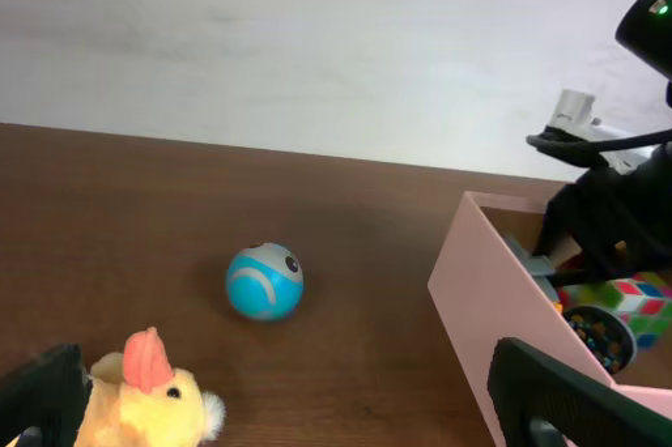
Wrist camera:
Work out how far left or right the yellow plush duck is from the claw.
6.9 centimetres to the left

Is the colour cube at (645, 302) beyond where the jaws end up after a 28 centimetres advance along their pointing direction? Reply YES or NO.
NO

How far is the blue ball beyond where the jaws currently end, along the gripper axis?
approx. 17.4 centimetres

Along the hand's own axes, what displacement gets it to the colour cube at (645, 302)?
27.2 centimetres to the right, 13.3 centimetres down, 19.1 centimetres forward

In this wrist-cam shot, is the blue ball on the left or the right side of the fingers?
left

